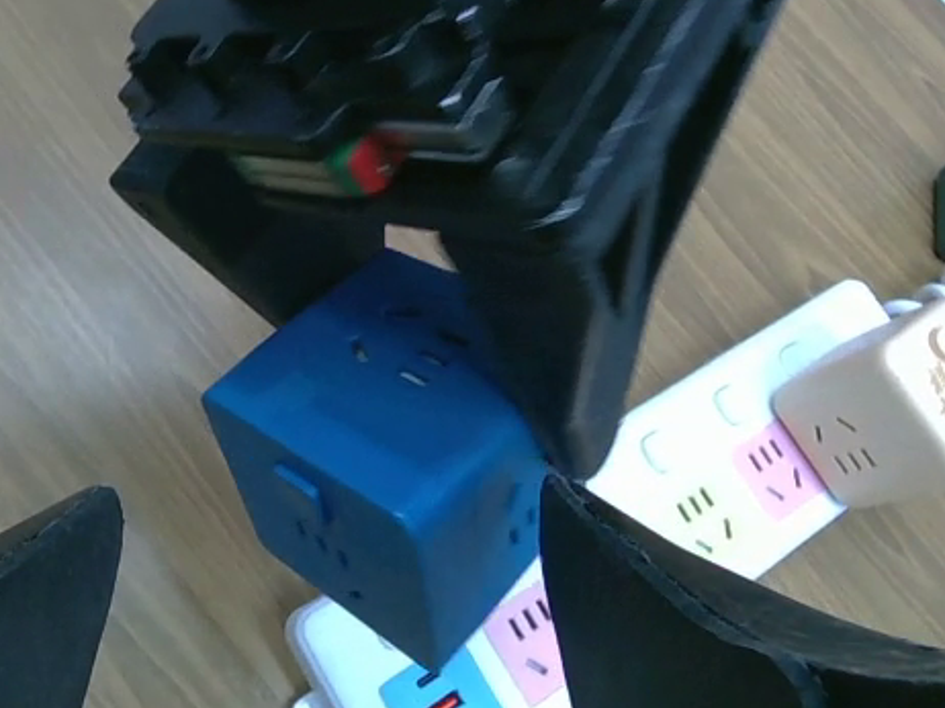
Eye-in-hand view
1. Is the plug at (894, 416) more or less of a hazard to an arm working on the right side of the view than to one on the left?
More.
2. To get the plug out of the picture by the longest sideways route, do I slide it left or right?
Left.
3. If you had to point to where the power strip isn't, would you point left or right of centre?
Left.
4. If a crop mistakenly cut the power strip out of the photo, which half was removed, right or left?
Right.
